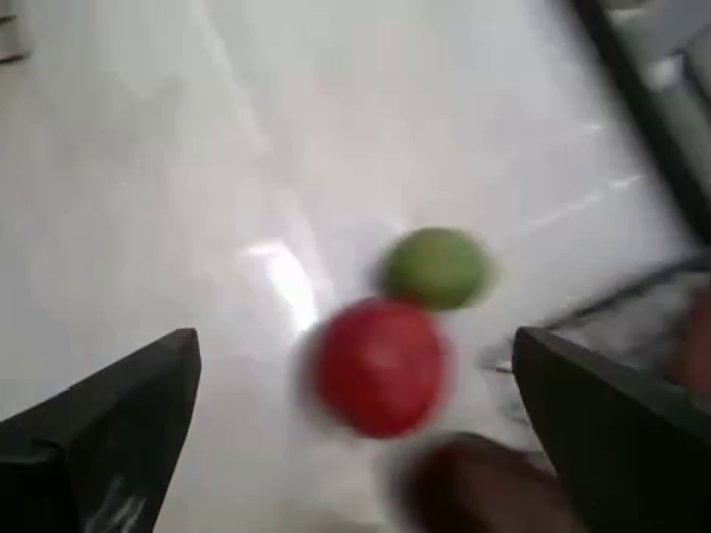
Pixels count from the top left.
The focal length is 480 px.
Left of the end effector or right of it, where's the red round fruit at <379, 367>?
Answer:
Confirmed: right.
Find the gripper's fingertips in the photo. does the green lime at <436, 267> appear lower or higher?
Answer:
In the photo, the green lime at <436, 267> appears higher than the gripper's fingertips.
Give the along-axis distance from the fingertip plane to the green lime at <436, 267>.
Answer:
12.9 cm ahead.
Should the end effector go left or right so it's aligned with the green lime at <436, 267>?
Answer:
Right, no doubt.
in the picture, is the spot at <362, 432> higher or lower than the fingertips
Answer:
In the picture, the spot at <362, 432> appears lower than the fingertips.
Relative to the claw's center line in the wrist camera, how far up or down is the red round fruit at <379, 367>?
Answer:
5.6 cm down in the tool frame.
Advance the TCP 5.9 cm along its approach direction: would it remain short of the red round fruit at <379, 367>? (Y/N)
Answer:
Y
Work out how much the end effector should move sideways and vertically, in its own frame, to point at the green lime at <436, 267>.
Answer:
It's 5.1 cm right and 2.7 cm down in the gripper's frame.
